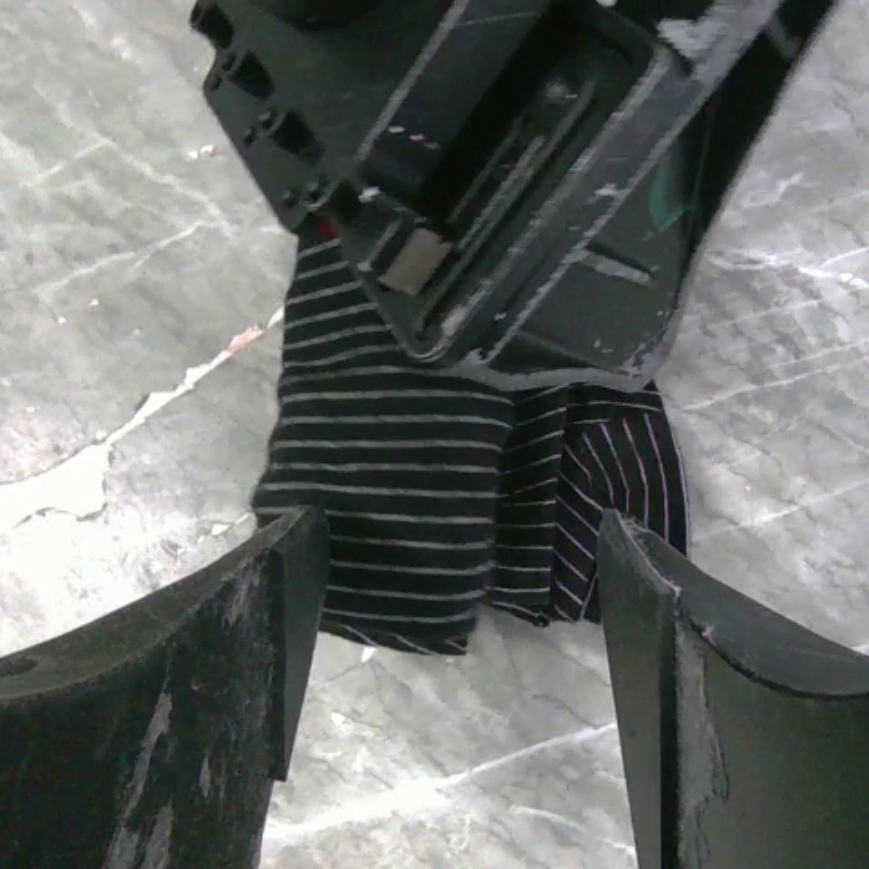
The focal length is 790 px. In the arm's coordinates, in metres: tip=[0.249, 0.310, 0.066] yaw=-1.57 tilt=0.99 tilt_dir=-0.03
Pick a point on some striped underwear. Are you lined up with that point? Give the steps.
Striped underwear: at (460, 475)
Spot straight below the gripper: (463, 529)
Gap right in the image ≈ 0.000 m
Gap up in the image ≈ 0.011 m
Image right, in the arm's axes = (cos(yaw), sin(yaw)) = (cos(-1.57), sin(-1.57)) = (0.001, -1.000)
Image up, in the arm's axes = (-sin(yaw), cos(yaw)) = (1.000, 0.001)
Move = gap right · image right + gap up · image up = 0.000 · (0.001, -1.000) + 0.011 · (1.000, 0.001) = (0.011, 0.000) m
Target = tip + move = (0.249, 0.310) + (0.011, 0.000) = (0.260, 0.310) m
Distance to move = √(0.011² + 0.000²) = 0.011 m
Lined up (within 0.02 m)? 0.011 < 0.02, so yes
